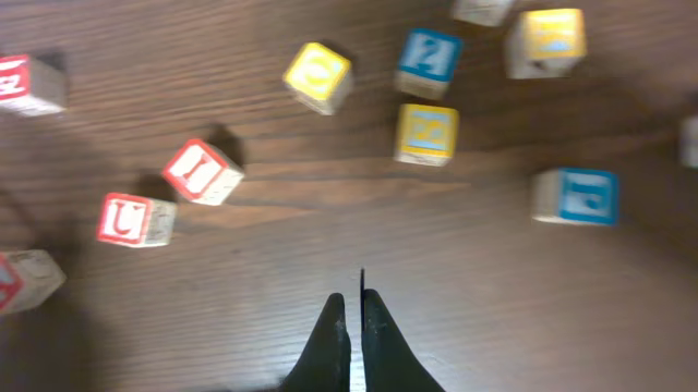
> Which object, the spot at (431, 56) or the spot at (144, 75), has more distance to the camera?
The spot at (144, 75)
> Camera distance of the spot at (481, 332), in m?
Roughly 0.223 m
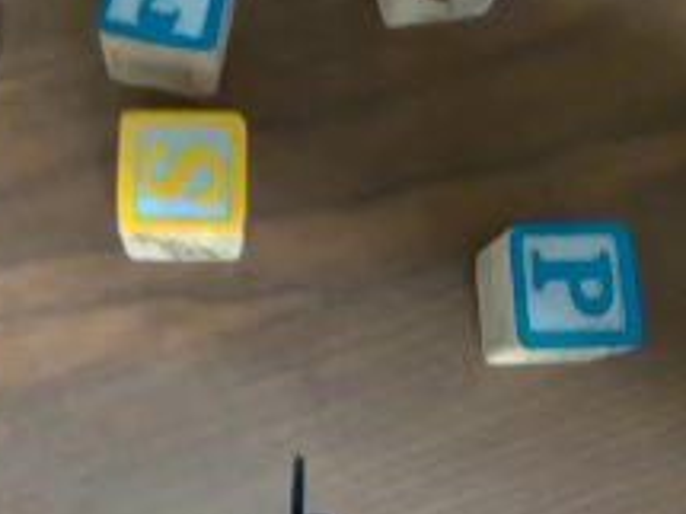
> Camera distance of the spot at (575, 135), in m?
Roughly 0.291 m
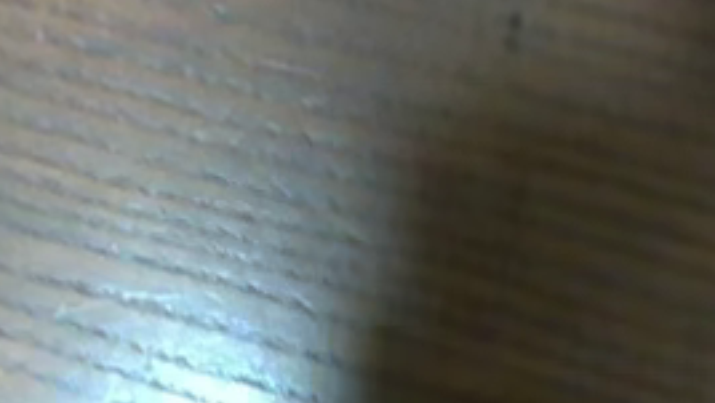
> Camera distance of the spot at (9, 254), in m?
Roughly 0.117 m
